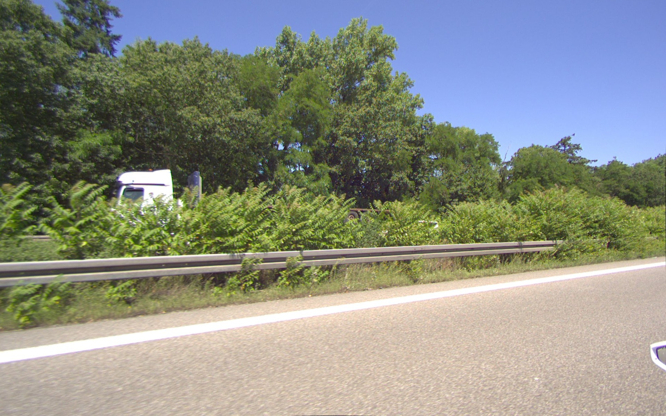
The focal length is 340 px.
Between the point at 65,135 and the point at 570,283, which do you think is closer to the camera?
the point at 570,283

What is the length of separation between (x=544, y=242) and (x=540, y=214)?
4.96 ft

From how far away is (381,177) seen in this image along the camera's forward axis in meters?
36.8

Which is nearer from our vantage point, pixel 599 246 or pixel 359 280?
pixel 359 280

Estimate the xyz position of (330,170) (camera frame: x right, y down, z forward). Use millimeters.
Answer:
(-704, -4773, 42789)

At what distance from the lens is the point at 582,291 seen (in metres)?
6.82

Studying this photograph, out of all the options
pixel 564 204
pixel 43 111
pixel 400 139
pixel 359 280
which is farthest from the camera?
pixel 400 139

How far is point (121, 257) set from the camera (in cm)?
548

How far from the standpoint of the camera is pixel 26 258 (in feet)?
15.7

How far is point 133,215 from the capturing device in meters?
5.83

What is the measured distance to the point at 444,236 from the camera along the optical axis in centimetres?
1013

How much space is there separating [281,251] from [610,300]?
5.96 meters

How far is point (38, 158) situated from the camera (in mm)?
22605

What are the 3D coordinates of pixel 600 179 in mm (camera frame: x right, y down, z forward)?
(53209, -6095, 68607)

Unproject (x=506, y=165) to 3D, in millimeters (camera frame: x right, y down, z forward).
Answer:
(33827, -8582, 67361)

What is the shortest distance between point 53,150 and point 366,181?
28.0 metres

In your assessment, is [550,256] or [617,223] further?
[617,223]

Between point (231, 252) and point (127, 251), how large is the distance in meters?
1.73

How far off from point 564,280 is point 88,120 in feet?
103

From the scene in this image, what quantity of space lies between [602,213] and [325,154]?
31.0 m

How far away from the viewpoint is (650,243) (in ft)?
46.6

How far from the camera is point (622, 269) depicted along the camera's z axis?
31.1 feet

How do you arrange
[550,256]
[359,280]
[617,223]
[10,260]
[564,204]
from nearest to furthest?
[10,260]
[359,280]
[550,256]
[564,204]
[617,223]
